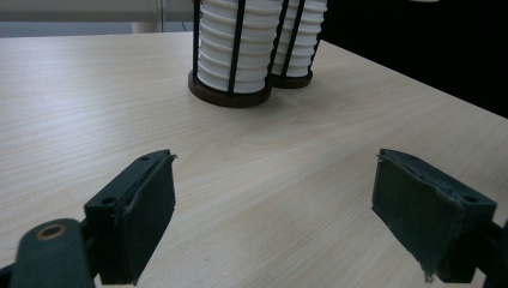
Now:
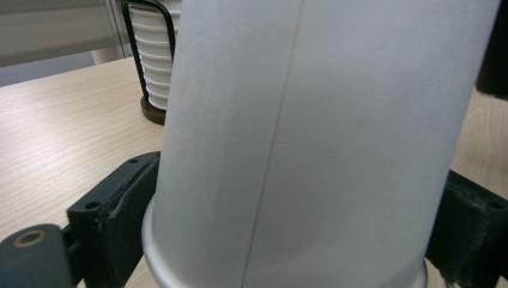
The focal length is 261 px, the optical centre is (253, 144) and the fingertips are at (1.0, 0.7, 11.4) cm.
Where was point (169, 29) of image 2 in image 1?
[240, 7]
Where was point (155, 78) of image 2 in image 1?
[211, 54]
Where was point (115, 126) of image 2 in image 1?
[159, 94]
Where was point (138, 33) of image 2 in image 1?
[204, 5]
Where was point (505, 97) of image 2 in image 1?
out of view
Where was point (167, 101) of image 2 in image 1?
[220, 80]
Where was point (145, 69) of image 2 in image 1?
[203, 43]
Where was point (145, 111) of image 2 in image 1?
[192, 85]
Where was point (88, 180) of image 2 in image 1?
[115, 144]
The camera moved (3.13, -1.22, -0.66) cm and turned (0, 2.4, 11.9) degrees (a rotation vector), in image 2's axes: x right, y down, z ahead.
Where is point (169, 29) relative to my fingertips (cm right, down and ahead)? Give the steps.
In image 1: (240, 7)
Lens distortion: small
Corrected for the turn = (240, 7) rotated by (0, -2.4, -11.9) degrees = (201, 13)
Parallax in x = 201 − 169 = 32 px
Pixels from centre = 201 − 253 = -52 px
Depth = (focal length × move right − pixels from centre × move ahead) ÷ parallax = (261 × 3.13 − (-52) × (-0.66)) ÷ 32 = (816.93 − 34.32) ÷ 32 = 782.61 ÷ 32 = 24.5 cm
Right of the camera ≈ -8.0 cm
Down from the camera ≈ -10.9 cm
Offset = (right, down, depth) − fingertips = (-8.0, -10.9, 24.5) − (1.0, 0.7, 11.4) = (-9.0, -11.6, 13.1) cm
Between the fingers? no
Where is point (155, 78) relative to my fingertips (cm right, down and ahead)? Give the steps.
In image 1: (211, 54)
Lens distortion: small
Corrected for the turn = (211, 54) rotated by (0, -2.4, -11.9) degrees = (182, 65)
Parallax in x = 182 − 155 = 27 px
Pixels from centre = 182 − 253 = -71 px
Depth = (focal length × move right − pixels from centre × move ahead) ÷ parallax = (261 × 3.13 − (-71) × (-0.66)) ÷ 27 = (816.93 − 46.86) ÷ 27 = 770.07 ÷ 27 = 28.5 cm
Right of the camera = (x − centre x) × depth ÷ focal length = (155 − 253) × 28.5 ÷ 261 = -10.7 cm
Down from the camera = (y − centre y) × depth ÷ focal length = (78 − 144) × 28.5 ÷ 261 = -7.2 cm
Offset = (right, down, depth) − fingertips = (-10.7, -7.2, 28.5) − (1.0, 0.7, 11.4) = (-11.7, -7.9, 17.1) cm
Between the fingers? no
